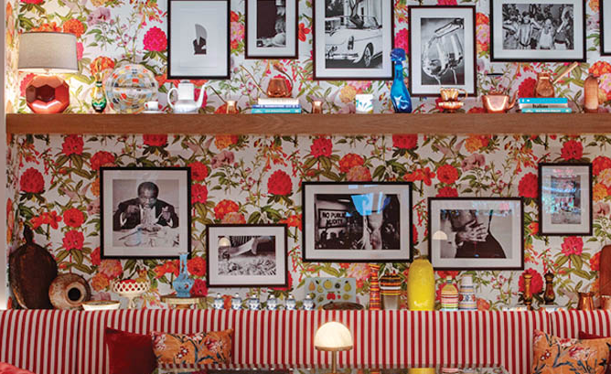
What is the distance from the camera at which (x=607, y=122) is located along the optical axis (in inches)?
206

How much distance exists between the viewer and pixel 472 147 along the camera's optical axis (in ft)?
18.6

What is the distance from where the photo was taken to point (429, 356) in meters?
5.20

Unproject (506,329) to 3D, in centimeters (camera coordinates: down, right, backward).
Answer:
(86, 121, -517)

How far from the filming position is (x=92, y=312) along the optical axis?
5.33m

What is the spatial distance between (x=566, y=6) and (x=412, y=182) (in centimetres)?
150

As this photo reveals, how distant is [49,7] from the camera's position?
5914 millimetres

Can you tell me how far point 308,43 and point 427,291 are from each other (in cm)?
178

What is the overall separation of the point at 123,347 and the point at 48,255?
110 cm

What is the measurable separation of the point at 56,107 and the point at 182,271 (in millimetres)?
1281

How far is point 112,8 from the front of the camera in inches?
231

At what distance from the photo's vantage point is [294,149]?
18.9 ft

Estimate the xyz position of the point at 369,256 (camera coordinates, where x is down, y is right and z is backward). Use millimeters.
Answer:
(453, 421, -5670)

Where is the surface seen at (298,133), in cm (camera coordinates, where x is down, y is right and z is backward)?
(-32, -4, -542)

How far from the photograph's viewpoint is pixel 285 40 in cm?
579

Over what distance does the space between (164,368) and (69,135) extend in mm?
1785

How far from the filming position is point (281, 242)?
18.7 feet

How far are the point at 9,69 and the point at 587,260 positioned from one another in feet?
12.7
